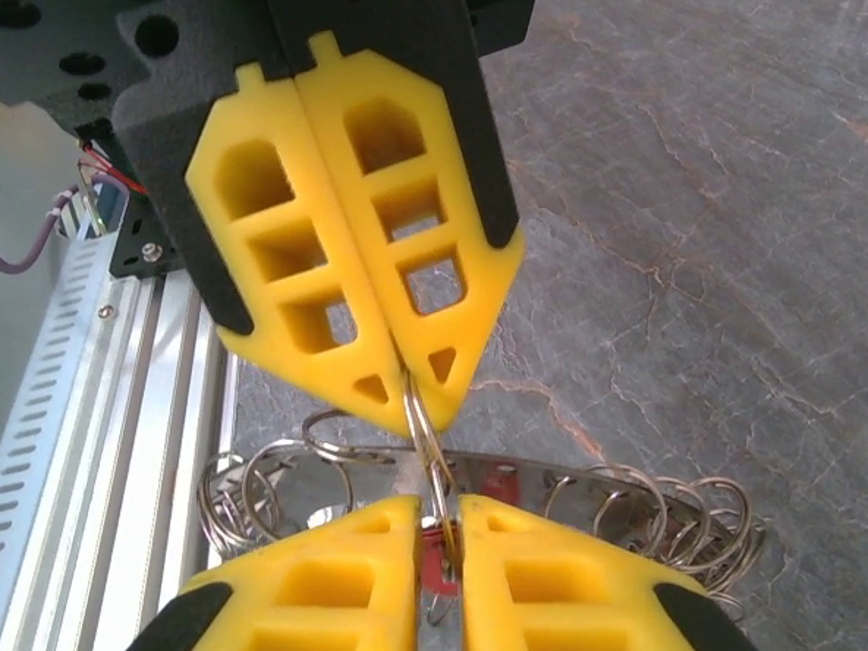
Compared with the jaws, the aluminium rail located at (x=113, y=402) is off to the left.
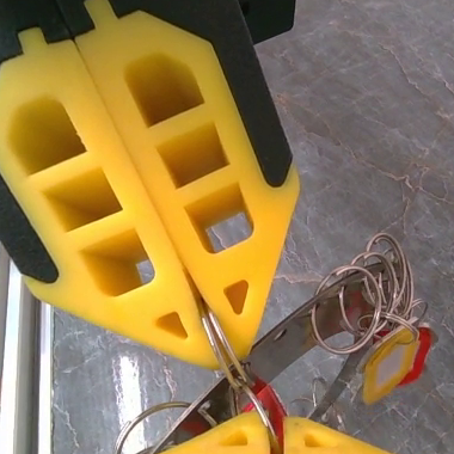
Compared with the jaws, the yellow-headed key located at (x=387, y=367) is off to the right.
